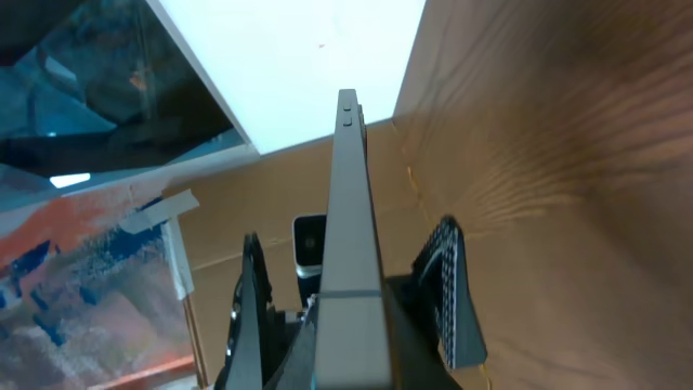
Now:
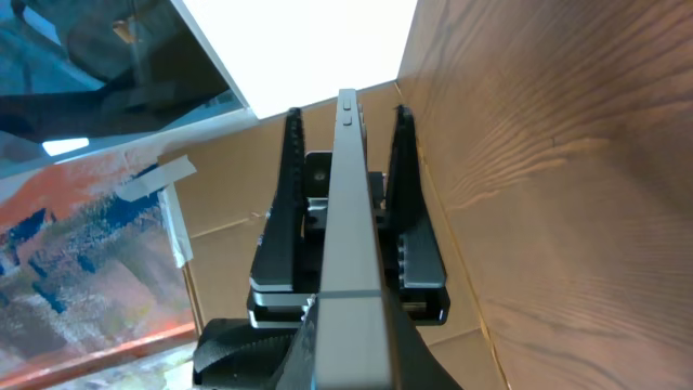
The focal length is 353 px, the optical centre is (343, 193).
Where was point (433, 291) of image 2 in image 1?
moved
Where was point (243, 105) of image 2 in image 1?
[245, 141]
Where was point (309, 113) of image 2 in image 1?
[308, 149]
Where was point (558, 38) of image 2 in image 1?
[536, 105]
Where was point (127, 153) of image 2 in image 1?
[132, 186]
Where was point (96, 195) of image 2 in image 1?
[101, 227]
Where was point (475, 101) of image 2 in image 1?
[465, 147]
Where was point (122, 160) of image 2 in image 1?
[127, 194]
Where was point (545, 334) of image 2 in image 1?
[535, 369]
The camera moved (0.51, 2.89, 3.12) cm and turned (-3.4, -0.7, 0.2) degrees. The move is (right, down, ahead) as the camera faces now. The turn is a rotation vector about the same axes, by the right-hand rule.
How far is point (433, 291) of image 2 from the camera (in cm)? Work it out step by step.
Match in image 1: it moved, so can't triangulate
Estimated depth ≈ 15.2 cm
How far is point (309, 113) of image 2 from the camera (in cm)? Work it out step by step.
Match in image 1: (308, 149)
Lens distortion: small
Without the rotation = (308, 149) rotated by (3.4, 0.7, -0.2) degrees = (312, 128)
Parallax in y = 128 - 113 = 15 px
Pixels from centre = 128 - 193 = -65 px
Depth = (focal length * move down - pixels from centre * move ahead) / parallax = (353 * 2.89 - (-65) * 3.12) / 15 = (1020.17 - (-202.8)) / 15 = 1222.97 / 15 = 81.5 cm
